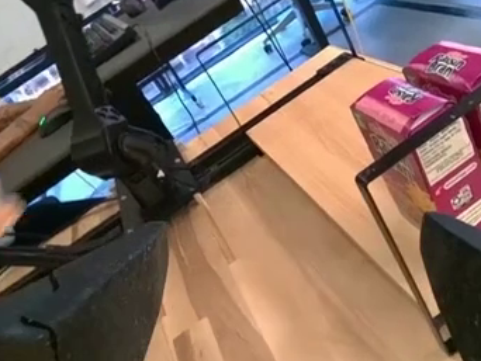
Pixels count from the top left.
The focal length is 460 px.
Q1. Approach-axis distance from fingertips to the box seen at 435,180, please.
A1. Measured along the approach axis, the fingertips are short of the box seen at 435,180 by 17.6 cm.

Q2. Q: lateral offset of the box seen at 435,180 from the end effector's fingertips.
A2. Measured sideways from the fingers, the position of the box seen at 435,180 is 11.0 cm to the right.

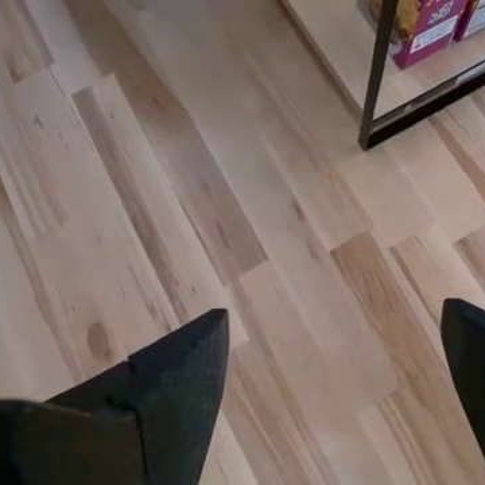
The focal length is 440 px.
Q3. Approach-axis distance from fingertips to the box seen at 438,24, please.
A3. Measured along the approach axis, the fingertips are short of the box seen at 438,24 by 24.1 cm.

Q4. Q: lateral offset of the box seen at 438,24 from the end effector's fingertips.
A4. Measured sideways from the fingers, the position of the box seen at 438,24 is 8.8 cm to the right.

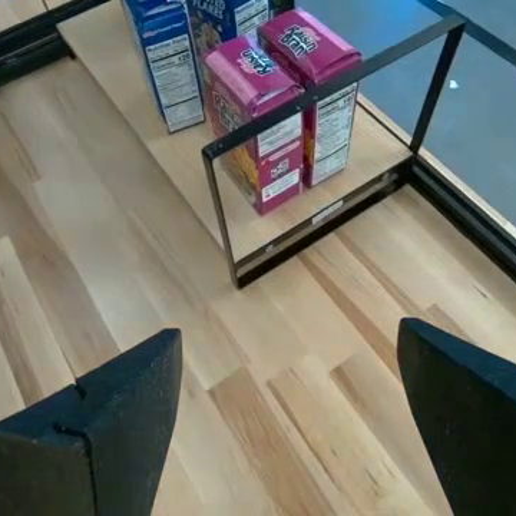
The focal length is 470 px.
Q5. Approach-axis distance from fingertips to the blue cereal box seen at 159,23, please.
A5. Measured along the approach axis, the fingertips are short of the blue cereal box seen at 159,23 by 30.6 cm.

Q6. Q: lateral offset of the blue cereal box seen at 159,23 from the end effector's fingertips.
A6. Measured sideways from the fingers, the position of the blue cereal box seen at 159,23 is 7.9 cm to the left.

